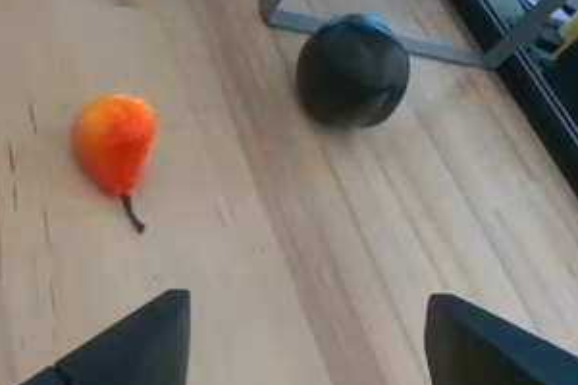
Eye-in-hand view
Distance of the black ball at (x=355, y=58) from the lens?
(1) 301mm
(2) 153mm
1
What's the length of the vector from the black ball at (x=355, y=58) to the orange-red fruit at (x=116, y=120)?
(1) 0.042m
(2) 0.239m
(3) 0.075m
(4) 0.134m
4
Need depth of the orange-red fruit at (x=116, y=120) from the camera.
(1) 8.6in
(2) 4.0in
1
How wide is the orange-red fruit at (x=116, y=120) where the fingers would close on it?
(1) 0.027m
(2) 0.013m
1
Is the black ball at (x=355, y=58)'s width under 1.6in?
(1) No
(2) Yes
1
